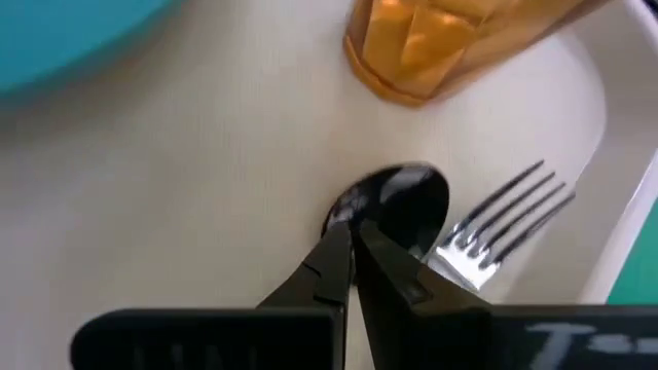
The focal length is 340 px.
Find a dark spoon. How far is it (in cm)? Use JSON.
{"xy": [398, 196], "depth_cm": 12.7}
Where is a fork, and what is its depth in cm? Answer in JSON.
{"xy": [460, 257], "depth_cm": 13.9}
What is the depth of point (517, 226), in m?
0.15
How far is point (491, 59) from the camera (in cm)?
10.5
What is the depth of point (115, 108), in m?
0.12
